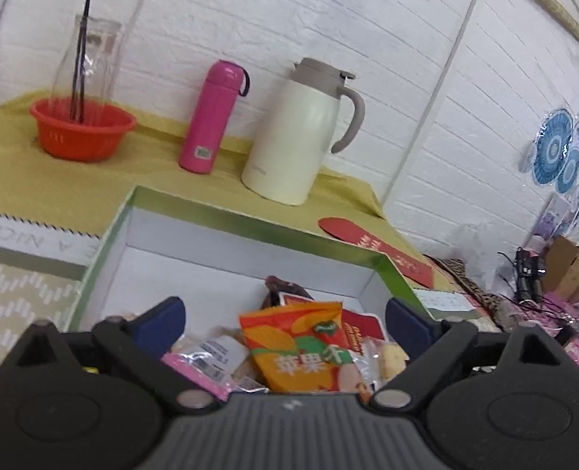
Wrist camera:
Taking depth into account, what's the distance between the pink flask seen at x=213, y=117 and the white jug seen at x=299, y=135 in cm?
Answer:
14.9 centimetres or so.
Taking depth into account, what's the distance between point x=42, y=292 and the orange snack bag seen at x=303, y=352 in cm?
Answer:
20.6 centimetres or so.
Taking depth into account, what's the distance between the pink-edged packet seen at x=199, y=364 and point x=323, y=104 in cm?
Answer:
47.2 centimetres or so.
